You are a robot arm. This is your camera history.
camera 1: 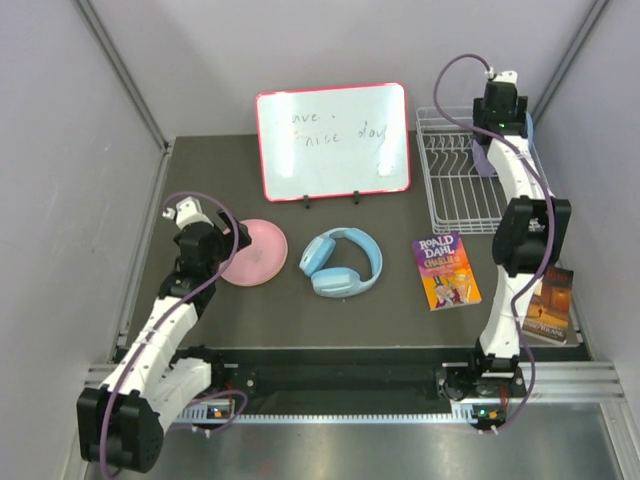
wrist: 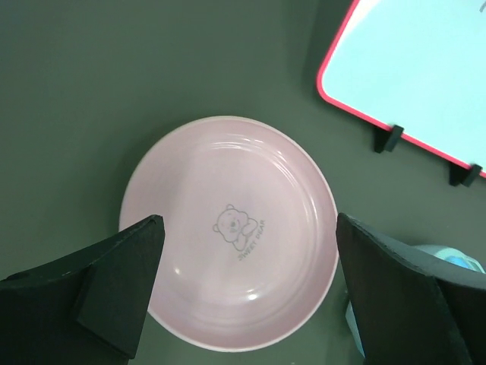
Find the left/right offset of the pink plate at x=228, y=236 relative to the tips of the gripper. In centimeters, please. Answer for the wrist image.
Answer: left: 1.8
